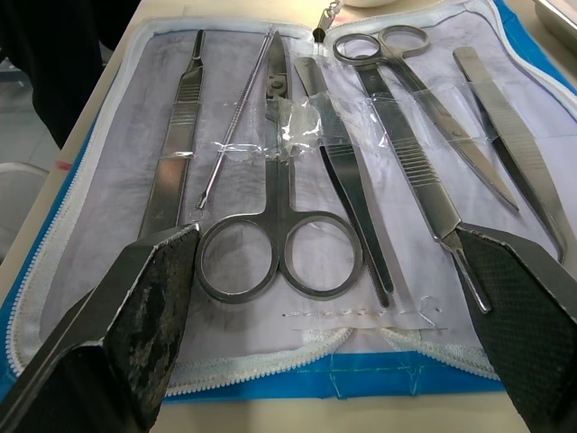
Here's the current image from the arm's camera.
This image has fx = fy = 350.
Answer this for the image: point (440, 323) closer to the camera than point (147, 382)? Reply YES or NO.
NO
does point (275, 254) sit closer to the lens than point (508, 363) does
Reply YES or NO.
NO
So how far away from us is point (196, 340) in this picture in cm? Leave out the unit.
8.9
